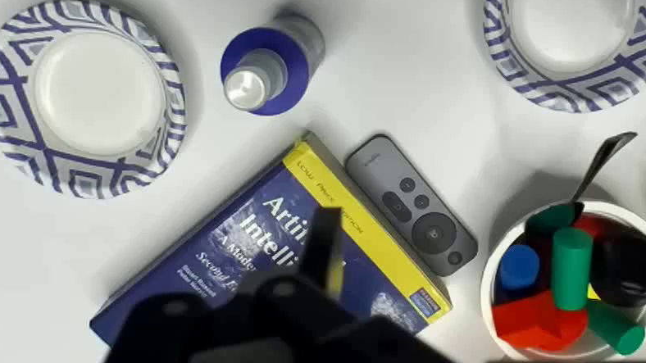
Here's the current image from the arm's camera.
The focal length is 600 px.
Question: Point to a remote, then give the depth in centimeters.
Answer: 414,204, 50.4 cm

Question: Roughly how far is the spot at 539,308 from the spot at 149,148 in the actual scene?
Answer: 33.5 cm

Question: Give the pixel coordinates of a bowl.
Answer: 491,294

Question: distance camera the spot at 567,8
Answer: 45.0 cm

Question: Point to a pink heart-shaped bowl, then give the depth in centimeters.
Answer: not found

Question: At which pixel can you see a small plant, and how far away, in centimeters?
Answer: small plant not found

